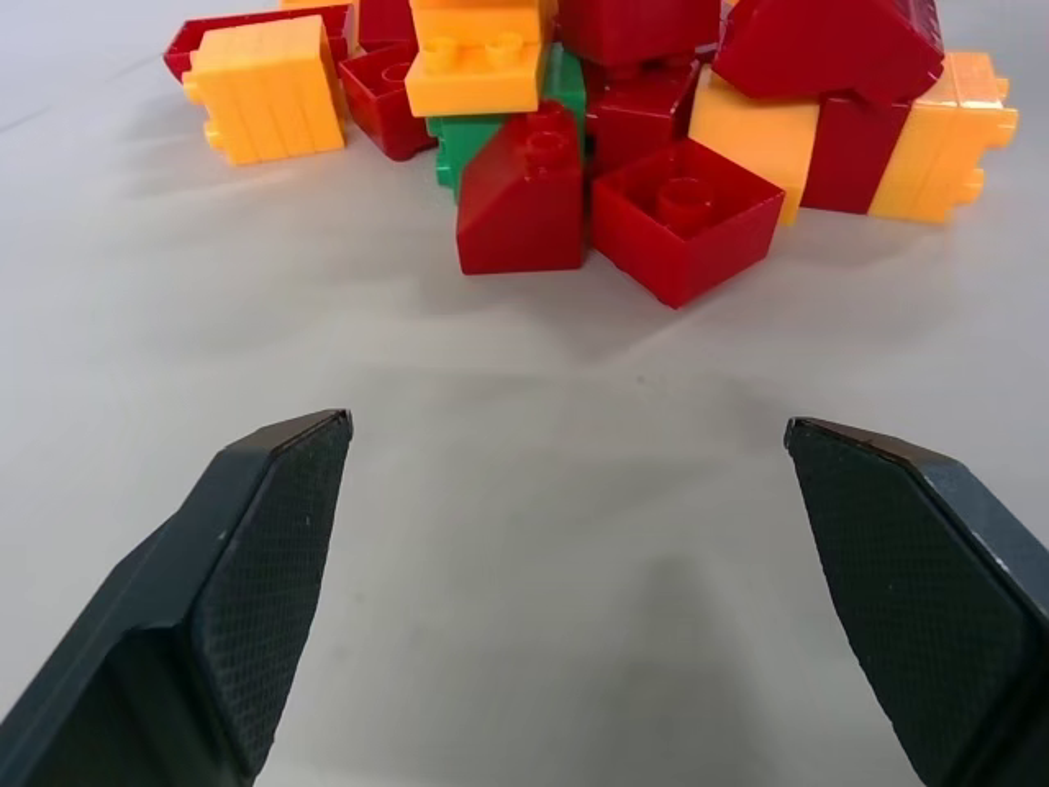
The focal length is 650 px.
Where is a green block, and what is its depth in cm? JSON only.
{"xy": [466, 145], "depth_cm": 17.7}
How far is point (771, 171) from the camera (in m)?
0.167
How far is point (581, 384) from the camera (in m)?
0.147
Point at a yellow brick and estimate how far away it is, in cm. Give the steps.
Position in the image: (477, 58)
Edges: (405, 78), (543, 72)
Size in the image = sqrt((543 - 405)^2 + (78 - 72)^2) = 138 px
Actual size ≈ 3.4 cm
Distance = focal length * actual size / size in the image = 650 * 3.4 / 138 = 16.0 cm
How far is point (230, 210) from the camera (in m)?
0.204
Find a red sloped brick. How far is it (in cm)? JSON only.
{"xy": [522, 197], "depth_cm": 15.7}
